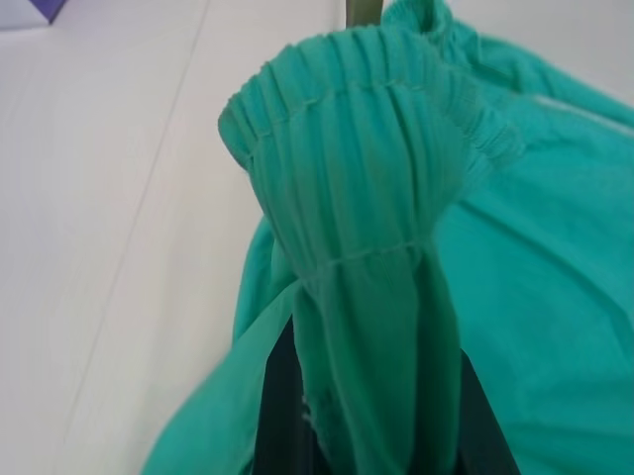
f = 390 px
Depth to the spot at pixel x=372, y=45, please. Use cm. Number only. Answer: 7.3
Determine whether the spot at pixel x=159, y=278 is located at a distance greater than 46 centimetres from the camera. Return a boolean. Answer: False
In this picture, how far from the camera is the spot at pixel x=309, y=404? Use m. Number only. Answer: 0.061
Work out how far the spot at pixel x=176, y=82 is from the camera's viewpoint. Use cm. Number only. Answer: 30.1
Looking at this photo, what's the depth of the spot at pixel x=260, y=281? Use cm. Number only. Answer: 19.9
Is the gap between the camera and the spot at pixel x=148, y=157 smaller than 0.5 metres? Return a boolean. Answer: True
